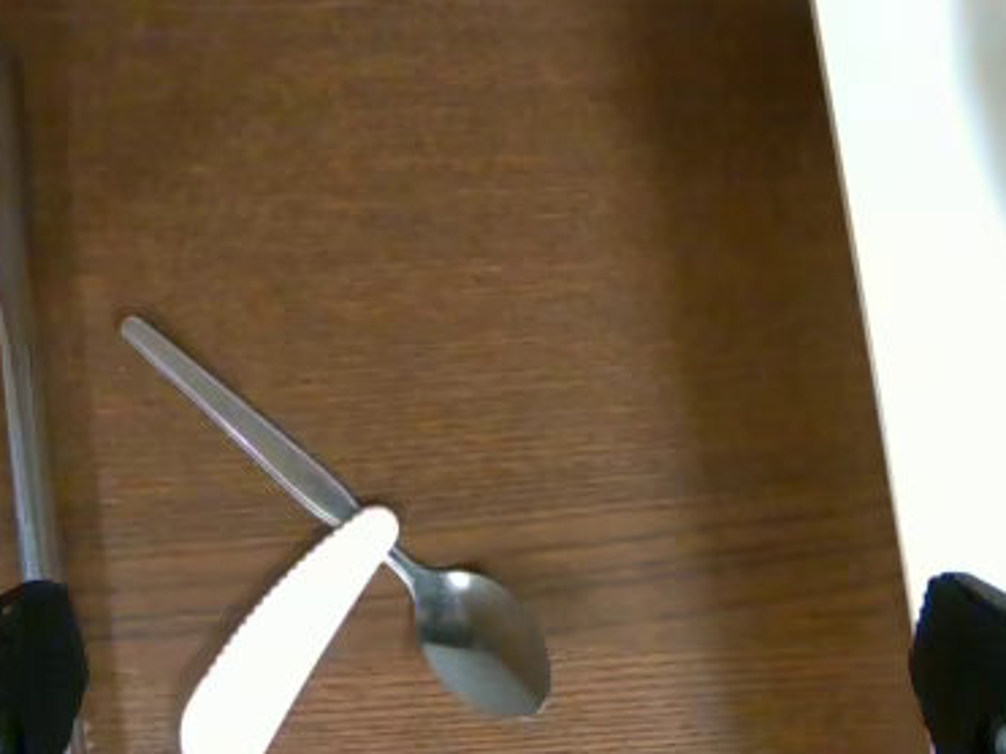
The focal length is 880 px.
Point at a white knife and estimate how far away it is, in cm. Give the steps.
Location: (245, 692)
Edge pixels: (242, 627), (309, 668)
Span in the image = √((309 - 242)² + (668 - 627)²) = 79 px
Actual span ≈ 2.0 cm
Depth = focal length × actual span / span in the image = 880 × 2.0 / 79 = 22.3 cm
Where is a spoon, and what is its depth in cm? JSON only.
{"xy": [481, 638], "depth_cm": 21.3}
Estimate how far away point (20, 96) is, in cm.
23.0
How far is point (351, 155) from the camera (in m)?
0.23
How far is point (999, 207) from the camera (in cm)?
24.1
